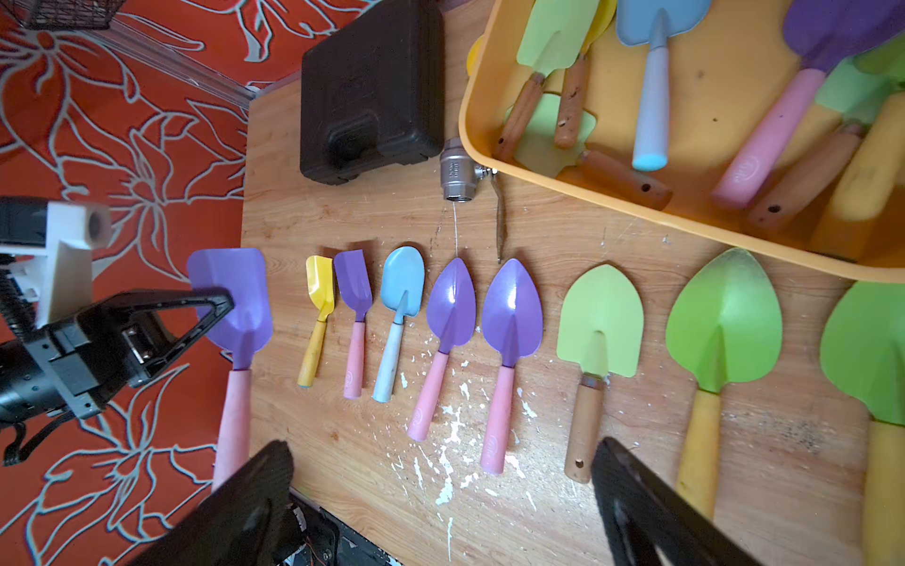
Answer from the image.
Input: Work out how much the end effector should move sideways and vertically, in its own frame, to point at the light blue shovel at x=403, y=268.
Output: The sideways and vertical offset from the gripper's axis to the light blue shovel at x=403, y=268 is 5.8 cm left and 10.0 cm down.
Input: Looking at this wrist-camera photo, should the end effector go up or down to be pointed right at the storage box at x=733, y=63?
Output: It has to go up to point at the storage box at x=733, y=63.
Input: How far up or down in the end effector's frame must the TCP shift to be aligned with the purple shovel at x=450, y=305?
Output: The up/down offset of the purple shovel at x=450, y=305 from the tool axis, in the gripper's own frame, is 12.0 cm down.
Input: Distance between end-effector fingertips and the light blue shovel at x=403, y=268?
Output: Something like 35.6 cm.
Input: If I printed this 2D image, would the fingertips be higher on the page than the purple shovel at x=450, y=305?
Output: No.
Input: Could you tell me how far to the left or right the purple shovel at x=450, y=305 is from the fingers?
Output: Approximately 0.7 cm right.
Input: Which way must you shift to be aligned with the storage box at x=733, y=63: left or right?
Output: Right.
